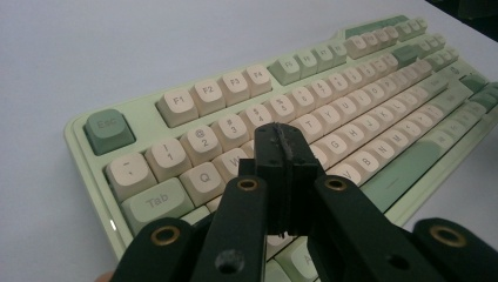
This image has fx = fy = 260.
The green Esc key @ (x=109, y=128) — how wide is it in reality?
0.020 m

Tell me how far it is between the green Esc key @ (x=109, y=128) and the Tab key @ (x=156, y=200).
0.042 m

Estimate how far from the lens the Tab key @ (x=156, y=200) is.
0.111 m

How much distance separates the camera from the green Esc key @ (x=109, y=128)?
0.121 m

